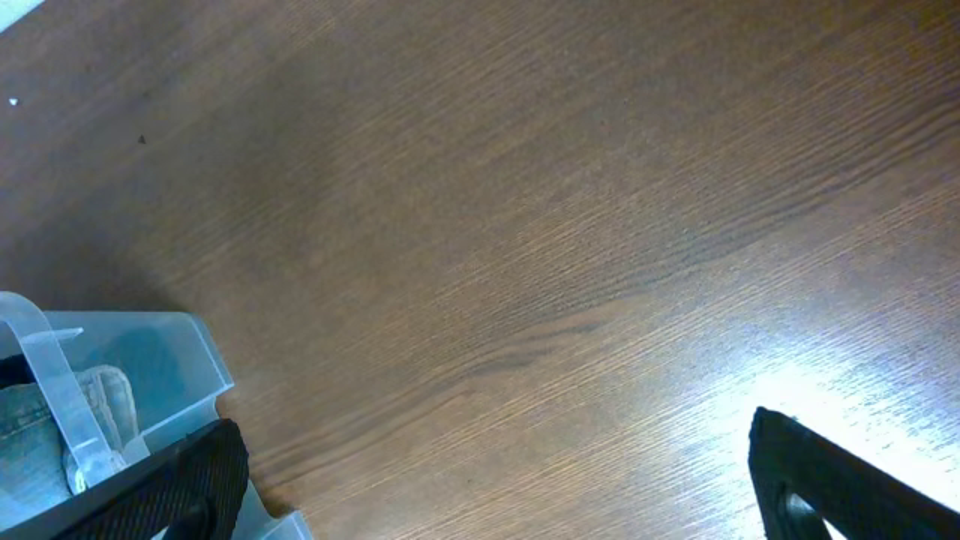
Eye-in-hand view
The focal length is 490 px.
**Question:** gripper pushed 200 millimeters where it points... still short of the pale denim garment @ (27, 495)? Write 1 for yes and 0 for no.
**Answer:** 0

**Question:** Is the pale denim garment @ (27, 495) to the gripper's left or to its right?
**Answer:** left

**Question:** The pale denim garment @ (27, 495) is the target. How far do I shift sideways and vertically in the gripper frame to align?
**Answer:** 227 millimeters left, then 135 millimeters down

